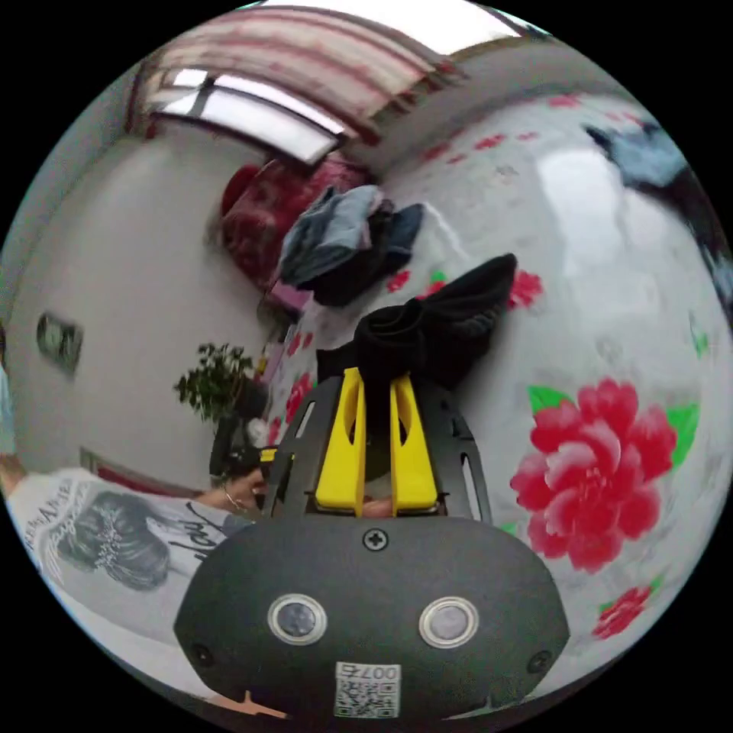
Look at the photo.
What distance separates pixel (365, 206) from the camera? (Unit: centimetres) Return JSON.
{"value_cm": 55.8}

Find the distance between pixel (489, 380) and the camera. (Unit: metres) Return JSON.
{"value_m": 0.287}

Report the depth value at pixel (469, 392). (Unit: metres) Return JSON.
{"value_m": 0.301}

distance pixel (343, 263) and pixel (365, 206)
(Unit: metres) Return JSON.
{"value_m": 0.203}

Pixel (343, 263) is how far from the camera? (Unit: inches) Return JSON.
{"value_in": 26.3}

